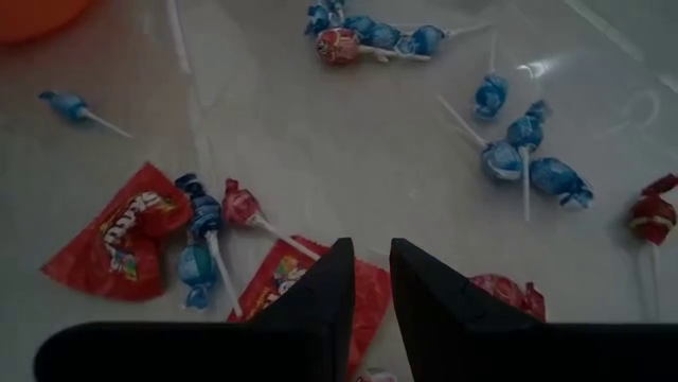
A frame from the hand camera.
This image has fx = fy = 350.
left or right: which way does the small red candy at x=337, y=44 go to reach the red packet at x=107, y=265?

left

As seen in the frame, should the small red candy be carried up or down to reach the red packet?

down

